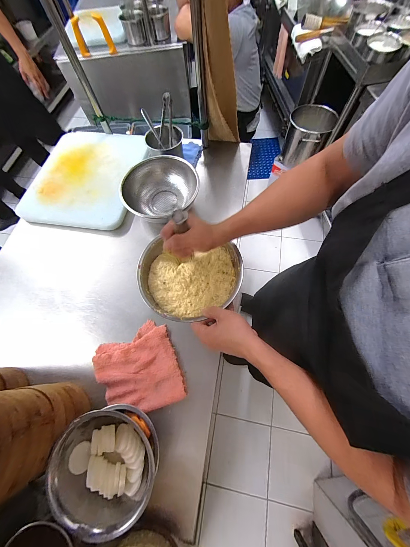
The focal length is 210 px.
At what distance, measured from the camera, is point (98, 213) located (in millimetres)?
619

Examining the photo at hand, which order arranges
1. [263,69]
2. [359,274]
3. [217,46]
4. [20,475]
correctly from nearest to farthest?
[359,274] < [20,475] < [217,46] < [263,69]

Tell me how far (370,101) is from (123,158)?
112.7cm

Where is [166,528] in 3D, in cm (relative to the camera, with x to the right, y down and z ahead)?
(-6.9, 46.2, 37.3)

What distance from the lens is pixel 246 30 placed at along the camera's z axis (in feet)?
3.39

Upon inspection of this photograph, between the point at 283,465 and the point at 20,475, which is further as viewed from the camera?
the point at 283,465

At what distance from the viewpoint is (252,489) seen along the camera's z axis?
1034 millimetres

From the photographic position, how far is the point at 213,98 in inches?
23.78

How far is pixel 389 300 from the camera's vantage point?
0.628 ft

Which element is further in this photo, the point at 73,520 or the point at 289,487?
the point at 289,487

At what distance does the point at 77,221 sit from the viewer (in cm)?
61.7

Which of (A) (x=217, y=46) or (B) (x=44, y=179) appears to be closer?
(A) (x=217, y=46)

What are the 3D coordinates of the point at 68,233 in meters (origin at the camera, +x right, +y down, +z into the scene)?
(-0.437, -0.127, 0.657)

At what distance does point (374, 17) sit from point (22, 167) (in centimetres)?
224.4

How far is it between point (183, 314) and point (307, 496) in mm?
1289

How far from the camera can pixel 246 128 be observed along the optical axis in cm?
144.4

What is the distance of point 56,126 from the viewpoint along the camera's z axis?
1.48 m

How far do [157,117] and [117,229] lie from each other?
1.12m

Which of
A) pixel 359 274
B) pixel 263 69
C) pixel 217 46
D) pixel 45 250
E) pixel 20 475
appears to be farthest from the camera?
pixel 263 69

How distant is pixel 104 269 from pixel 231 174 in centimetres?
52.4

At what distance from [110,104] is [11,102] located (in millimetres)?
643

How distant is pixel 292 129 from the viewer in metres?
1.20

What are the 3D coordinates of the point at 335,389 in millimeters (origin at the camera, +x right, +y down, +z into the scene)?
(153, 136, 241)
